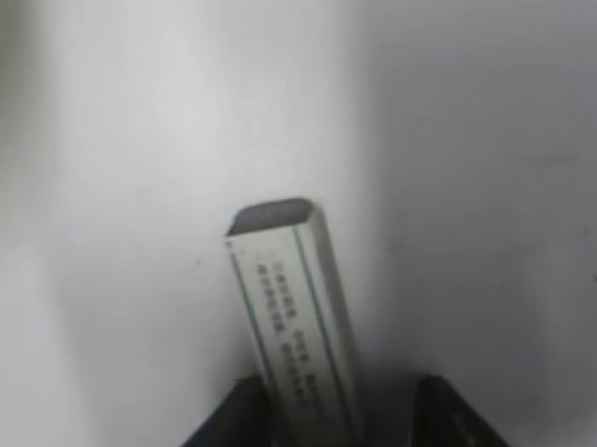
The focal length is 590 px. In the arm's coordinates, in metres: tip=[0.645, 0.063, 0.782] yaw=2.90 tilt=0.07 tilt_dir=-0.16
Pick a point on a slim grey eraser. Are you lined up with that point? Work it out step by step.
Slim grey eraser: at (301, 347)
Spot straight below the gripper: (339, 418)
Offset right in the image ≈ -0.007 m
Offset up in the image ≈ 0.021 m
Image right, in the arm's axes = (cos(yaw), sin(yaw)) = (cos(2.90), sin(2.90)) = (-0.971, 0.239)
Image up, in the arm's axes = (-sin(yaw), cos(yaw)) = (-0.239, -0.971)
Move = offset right × image right + offset up × image up = -0.007 × (-0.971, 0.239) + 0.021 × (-0.239, -0.971) = (0.002, -0.022) m
Goal = tip + move = (0.645, 0.063) + (0.002, -0.022) = (0.647, 0.041) m
Length of the move = √(0.002² + (-0.022)²) = 0.022 m
Lined up (within 0.02 m)? 0.022 ≥ 0.02, so no
